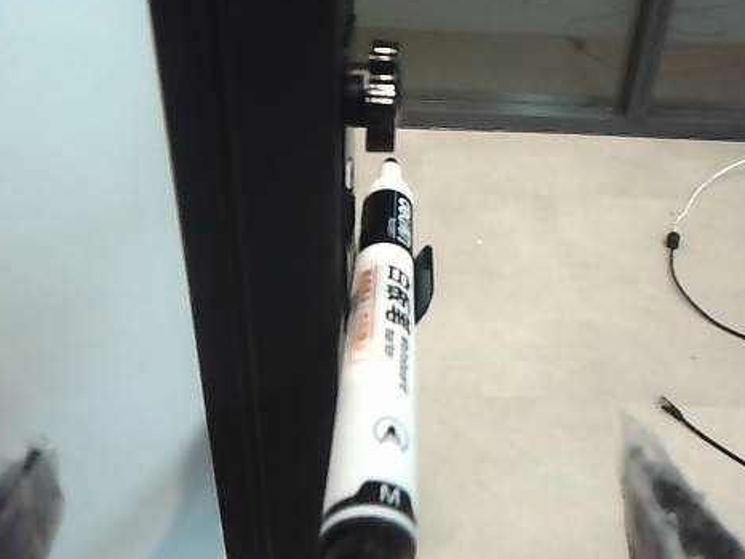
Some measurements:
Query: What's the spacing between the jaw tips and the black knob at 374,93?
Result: 7 cm
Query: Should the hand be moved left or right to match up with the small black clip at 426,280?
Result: Right
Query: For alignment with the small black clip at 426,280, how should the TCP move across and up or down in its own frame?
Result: 1 cm right, 3 cm down
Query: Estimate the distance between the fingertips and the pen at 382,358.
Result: 5 cm
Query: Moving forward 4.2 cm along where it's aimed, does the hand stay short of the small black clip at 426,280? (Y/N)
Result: Y
